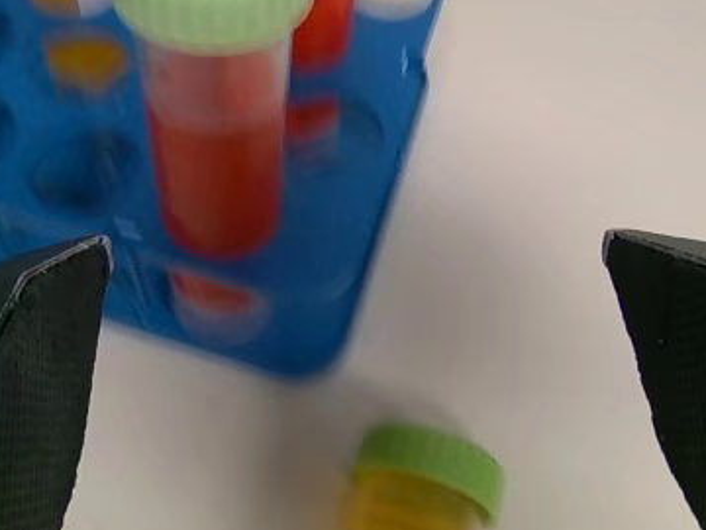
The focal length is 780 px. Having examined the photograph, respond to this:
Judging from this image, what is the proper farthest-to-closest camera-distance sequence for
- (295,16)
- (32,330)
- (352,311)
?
(352,311) → (295,16) → (32,330)

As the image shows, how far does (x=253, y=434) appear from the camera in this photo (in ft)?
0.650

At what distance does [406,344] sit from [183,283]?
0.212ft

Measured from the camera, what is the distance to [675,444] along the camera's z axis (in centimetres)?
9.3

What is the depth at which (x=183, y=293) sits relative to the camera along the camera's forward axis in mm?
191

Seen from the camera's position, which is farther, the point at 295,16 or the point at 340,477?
the point at 340,477

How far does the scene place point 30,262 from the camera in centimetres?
8.4

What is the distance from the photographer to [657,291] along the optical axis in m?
0.095

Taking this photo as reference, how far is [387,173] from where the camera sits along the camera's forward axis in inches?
7.61

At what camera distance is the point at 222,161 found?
0.151 meters

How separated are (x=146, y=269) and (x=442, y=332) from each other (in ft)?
0.273

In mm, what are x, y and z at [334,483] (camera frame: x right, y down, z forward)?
(-4, 54, 194)

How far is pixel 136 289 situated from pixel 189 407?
0.034 m

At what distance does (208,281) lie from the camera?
179 mm

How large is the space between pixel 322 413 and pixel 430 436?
0.038 meters

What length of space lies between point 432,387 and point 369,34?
3.90 inches

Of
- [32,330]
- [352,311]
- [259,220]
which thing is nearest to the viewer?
[32,330]

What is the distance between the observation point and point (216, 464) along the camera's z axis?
0.193 meters

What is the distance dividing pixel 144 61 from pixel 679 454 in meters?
0.103

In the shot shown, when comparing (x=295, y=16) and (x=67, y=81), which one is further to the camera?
(x=67, y=81)

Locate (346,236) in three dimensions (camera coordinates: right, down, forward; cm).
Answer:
(-0.1, -0.7, 18.2)

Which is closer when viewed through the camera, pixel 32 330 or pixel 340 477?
pixel 32 330

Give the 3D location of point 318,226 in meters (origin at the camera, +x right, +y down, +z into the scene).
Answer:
(-0.008, -0.009, 0.182)
